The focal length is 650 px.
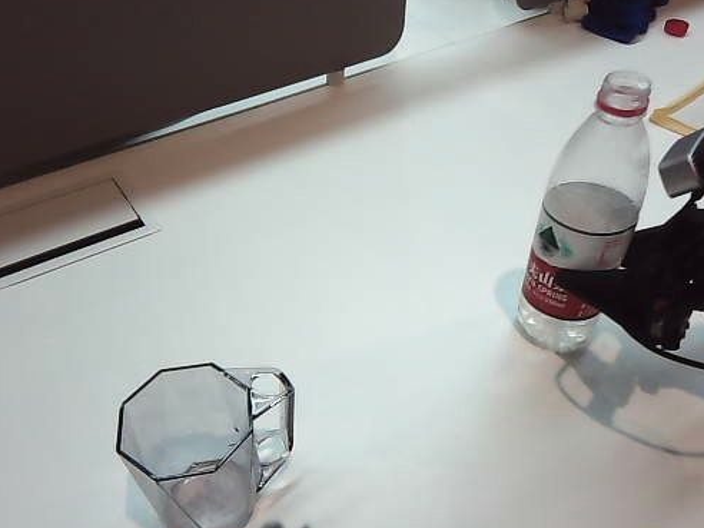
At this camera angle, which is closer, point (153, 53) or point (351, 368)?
point (351, 368)

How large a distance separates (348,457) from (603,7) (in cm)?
84.1

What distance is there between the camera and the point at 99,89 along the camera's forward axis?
2.256 ft

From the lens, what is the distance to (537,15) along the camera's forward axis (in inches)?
41.07

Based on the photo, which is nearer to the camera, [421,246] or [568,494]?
[568,494]

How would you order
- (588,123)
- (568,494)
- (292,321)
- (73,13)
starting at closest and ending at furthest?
(588,123)
(568,494)
(292,321)
(73,13)

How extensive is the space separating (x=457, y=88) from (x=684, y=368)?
48.8cm

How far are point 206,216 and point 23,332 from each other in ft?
0.685

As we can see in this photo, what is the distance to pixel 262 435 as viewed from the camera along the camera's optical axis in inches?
18.20

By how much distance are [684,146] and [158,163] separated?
548 millimetres

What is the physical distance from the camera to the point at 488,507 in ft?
1.478

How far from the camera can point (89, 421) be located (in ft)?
1.648

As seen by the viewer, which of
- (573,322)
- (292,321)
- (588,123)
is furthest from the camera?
(292,321)

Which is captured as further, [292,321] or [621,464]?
[292,321]

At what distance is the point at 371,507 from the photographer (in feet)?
1.479

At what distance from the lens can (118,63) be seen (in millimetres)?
680

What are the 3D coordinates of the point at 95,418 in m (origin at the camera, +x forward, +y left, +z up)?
(0.504, 0.200, -0.121)

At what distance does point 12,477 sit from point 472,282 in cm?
41.2

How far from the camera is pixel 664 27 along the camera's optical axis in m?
1.011

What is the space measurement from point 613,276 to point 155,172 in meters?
0.508

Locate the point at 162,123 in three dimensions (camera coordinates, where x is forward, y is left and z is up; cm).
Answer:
(75.7, 21.8, 16.1)

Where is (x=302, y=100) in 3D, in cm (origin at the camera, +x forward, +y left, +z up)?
(85.5, 6.4, 21.2)

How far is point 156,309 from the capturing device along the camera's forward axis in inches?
23.15
